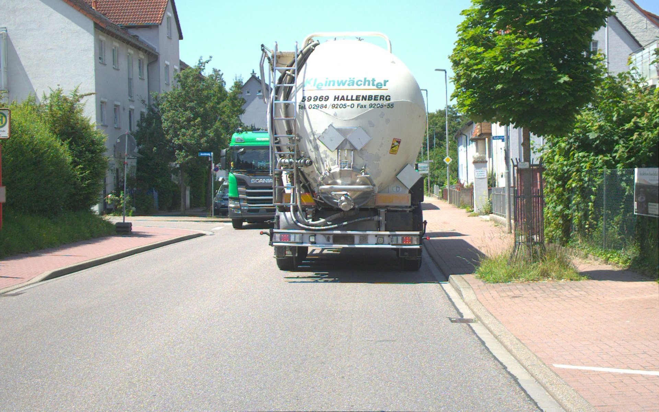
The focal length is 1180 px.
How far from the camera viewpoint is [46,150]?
1124 inches

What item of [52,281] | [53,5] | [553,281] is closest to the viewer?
[553,281]

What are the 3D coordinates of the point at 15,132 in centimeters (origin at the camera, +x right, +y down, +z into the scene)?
(-644, -142, 2428)

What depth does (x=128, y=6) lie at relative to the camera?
6290 cm

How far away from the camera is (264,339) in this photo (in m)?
11.6

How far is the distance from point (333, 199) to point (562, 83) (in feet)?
13.4

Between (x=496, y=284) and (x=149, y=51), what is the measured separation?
148 ft

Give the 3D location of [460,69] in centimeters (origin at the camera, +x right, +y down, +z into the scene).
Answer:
(194, -192, 1722)

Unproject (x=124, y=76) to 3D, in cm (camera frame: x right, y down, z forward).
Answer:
(-931, -573, 5398)

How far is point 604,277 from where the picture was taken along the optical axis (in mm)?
17155

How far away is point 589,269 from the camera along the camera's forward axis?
18.8 meters

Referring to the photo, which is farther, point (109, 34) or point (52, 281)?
point (109, 34)

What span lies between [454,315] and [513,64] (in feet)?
13.0

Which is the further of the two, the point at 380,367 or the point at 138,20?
the point at 138,20

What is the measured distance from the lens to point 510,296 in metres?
15.4

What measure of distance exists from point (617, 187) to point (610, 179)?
2.79ft

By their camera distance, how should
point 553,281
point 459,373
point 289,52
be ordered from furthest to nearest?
point 289,52, point 553,281, point 459,373

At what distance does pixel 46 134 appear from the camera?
93.8 ft

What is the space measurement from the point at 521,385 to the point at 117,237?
23.4 m

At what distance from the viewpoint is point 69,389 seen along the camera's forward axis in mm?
8902

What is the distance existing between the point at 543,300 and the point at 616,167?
6987 millimetres

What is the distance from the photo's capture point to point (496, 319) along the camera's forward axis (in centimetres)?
1335
